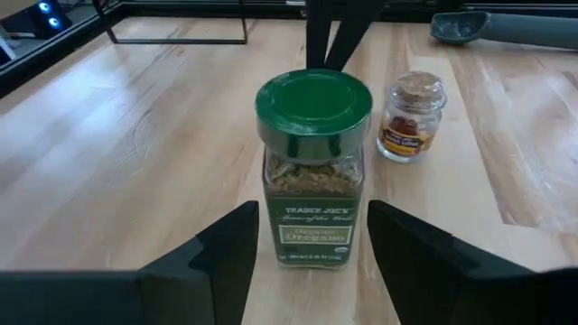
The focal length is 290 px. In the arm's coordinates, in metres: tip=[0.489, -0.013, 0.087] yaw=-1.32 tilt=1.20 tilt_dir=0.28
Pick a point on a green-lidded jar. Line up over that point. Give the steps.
Green-lidded jar: pixel (313, 100)
Spot straight below the gripper: (318, 305)
Error right in the picture ≈ 0.001 m
Error up in the picture ≈ 0.027 m
Picture right, in the arm's axes = (cos(yaw), sin(yaw)) = (cos(-1.32), sin(-1.32)) = (0.248, -0.969)
Picture up, in the arm's axes = (-sin(yaw), cos(yaw)) = (0.969, 0.248)
Move = error right × picture right + error up × picture up = 0.001 × (0.248, -0.969) + 0.027 × (0.969, 0.248) = (0.026, 0.006) m
New position = tip + move = (0.489, -0.013) + (0.026, 0.006) = (0.515, -0.007) m
Length of the move = √(0.026² + 0.006²) = 0.027 m
Lined up to begin with (within 0.02 m)? 0.027 ≥ 0.02, so no
